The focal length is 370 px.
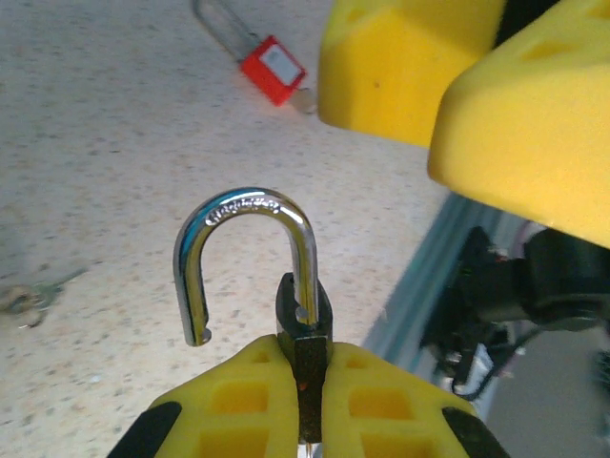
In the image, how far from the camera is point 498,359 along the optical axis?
15.57 inches

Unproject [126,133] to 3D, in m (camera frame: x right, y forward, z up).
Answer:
(-0.112, 0.232, 0.060)

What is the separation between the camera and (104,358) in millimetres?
192

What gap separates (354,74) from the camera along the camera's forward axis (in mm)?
69

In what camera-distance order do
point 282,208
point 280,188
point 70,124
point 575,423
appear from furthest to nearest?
point 575,423
point 280,188
point 70,124
point 282,208

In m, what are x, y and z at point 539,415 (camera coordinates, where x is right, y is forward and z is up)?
(0.295, 0.461, -0.234)

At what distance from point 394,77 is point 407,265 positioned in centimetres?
31.5

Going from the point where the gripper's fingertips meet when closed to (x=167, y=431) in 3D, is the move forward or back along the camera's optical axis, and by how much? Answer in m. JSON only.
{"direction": "back", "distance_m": 0.038}

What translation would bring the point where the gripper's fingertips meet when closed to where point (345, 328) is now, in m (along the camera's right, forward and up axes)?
(0.031, 0.205, -0.046)

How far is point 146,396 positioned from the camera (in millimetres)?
199

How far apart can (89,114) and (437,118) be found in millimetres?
232

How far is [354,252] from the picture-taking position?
1.076 ft

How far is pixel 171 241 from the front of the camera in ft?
0.76

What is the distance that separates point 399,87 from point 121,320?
19.1cm

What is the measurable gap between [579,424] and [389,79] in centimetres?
65.9

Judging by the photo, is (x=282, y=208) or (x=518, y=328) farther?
(x=518, y=328)

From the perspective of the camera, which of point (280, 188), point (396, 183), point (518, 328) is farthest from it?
point (518, 328)

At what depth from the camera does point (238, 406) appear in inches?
2.73

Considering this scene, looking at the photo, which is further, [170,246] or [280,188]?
[280,188]

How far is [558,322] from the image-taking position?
0.31 meters

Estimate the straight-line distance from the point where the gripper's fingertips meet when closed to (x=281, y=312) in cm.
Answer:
2.0

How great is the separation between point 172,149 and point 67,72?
0.07 m

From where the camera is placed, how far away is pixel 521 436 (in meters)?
0.43

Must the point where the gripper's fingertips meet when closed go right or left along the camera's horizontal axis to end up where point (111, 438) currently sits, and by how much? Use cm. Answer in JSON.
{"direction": "left", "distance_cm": 9.9}

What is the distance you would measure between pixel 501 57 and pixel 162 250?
0.701 feet

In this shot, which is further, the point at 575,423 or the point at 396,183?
the point at 575,423

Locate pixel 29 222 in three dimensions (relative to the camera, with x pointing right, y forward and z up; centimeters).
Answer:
(-14.1, 18.8, 0.3)
